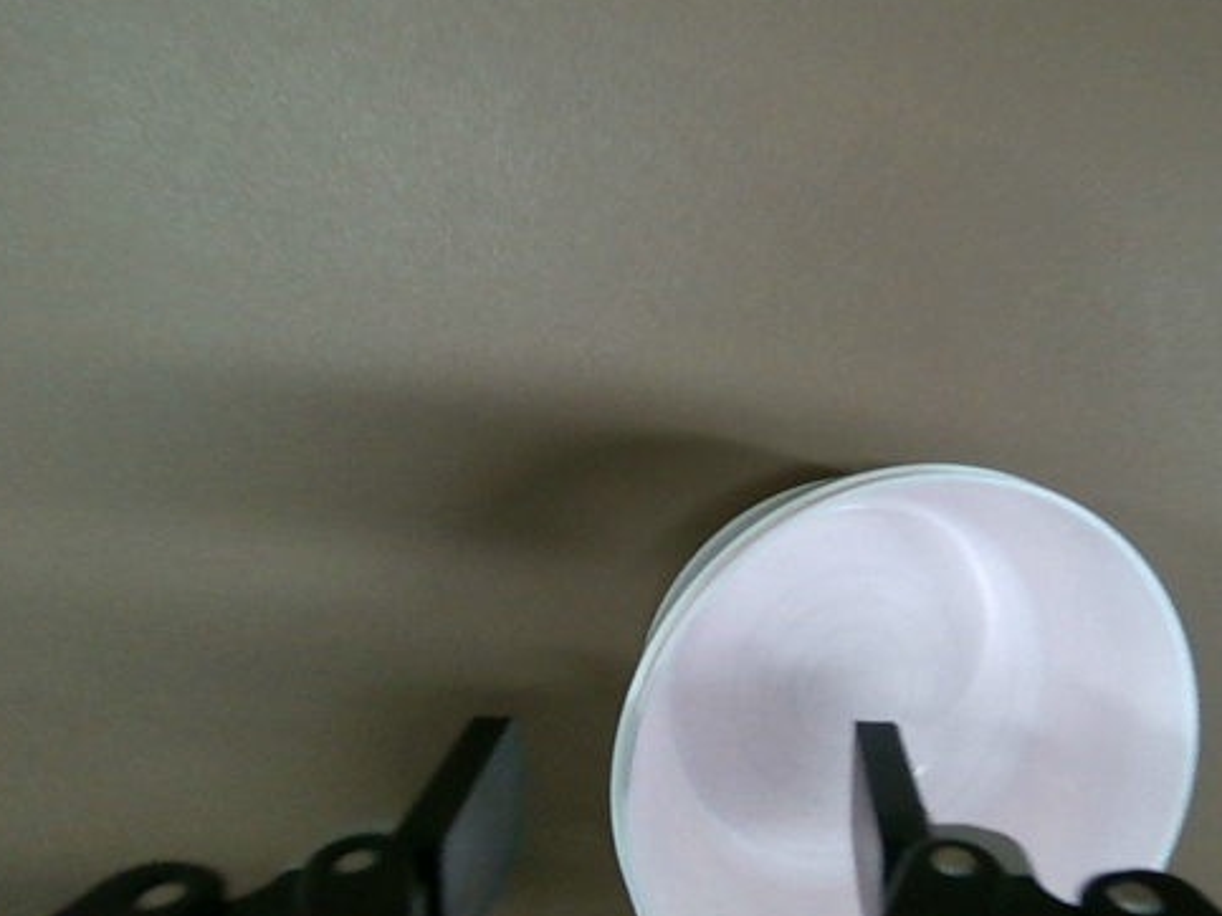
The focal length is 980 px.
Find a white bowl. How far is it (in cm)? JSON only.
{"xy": [957, 603], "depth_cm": 22.4}
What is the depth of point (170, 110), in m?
0.182
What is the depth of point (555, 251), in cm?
20.2
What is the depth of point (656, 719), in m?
0.208
